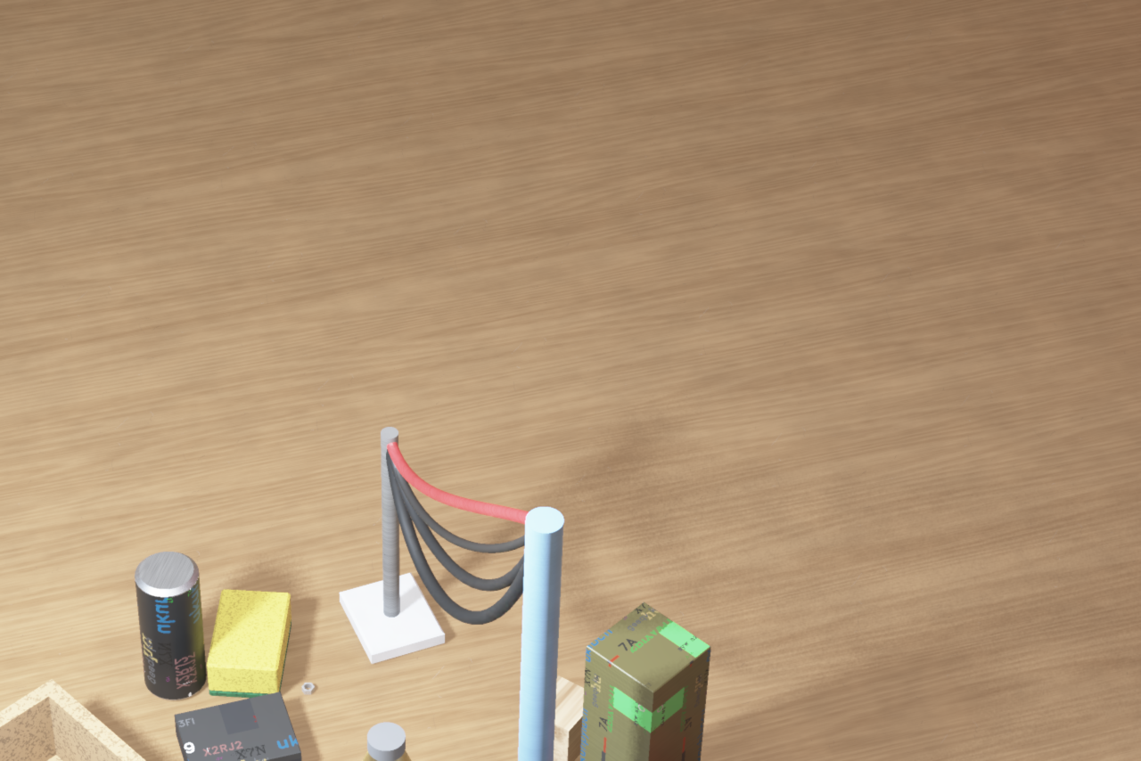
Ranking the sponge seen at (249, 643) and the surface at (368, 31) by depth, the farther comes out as the surface at (368, 31).
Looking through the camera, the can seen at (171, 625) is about 2.38 m away.
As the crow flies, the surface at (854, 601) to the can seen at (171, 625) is 0.61 m.
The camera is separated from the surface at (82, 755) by 2.35 m.
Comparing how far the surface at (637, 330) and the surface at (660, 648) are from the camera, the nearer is the surface at (660, 648).
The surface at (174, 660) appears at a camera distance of 2.41 m.
